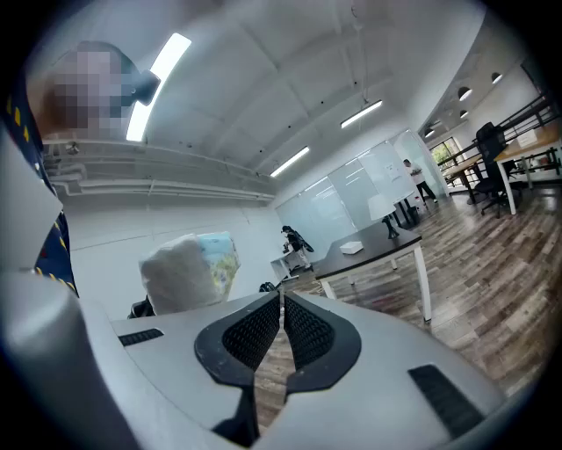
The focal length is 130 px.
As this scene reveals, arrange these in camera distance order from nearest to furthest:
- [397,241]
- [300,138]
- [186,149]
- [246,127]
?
[397,241] → [186,149] → [246,127] → [300,138]

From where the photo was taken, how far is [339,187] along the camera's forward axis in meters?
3.73

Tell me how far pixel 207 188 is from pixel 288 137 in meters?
2.68

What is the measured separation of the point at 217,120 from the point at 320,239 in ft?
13.87

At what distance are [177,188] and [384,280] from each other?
378.3 centimetres

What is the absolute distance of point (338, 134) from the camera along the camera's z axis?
343.0 cm

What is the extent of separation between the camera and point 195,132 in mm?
2158

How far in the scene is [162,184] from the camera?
1.77 meters

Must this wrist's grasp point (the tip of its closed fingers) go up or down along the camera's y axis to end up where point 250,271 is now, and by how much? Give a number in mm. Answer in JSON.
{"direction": "down", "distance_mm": 1048}

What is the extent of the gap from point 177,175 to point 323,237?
165.24 inches

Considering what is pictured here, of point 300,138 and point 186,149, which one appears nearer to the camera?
point 186,149

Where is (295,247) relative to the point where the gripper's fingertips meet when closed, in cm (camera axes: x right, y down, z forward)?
(42.1, 64.3, 414.7)

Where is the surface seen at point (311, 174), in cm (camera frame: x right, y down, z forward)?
(91.1, -164.8, 402.1)

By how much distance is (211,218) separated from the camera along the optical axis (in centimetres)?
274.2

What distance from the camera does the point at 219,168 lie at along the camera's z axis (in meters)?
3.16

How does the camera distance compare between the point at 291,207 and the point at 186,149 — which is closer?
the point at 186,149

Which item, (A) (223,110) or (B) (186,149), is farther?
(B) (186,149)

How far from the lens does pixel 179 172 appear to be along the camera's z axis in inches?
85.87

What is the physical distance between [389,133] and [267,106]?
11.476ft

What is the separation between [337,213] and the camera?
386.3 centimetres

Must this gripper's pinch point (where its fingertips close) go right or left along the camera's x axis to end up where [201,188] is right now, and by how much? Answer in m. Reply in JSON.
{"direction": "left", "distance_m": 1.629}

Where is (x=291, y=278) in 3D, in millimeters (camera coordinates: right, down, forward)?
(220, 1375, 3353)

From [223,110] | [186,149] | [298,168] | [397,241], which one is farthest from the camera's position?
[298,168]

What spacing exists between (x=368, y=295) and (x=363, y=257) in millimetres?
851

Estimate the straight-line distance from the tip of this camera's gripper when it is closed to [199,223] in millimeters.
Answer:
2912

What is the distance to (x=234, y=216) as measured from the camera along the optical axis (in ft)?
10.94

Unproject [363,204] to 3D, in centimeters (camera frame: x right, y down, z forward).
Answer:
(236.5, -63.2, 348.4)
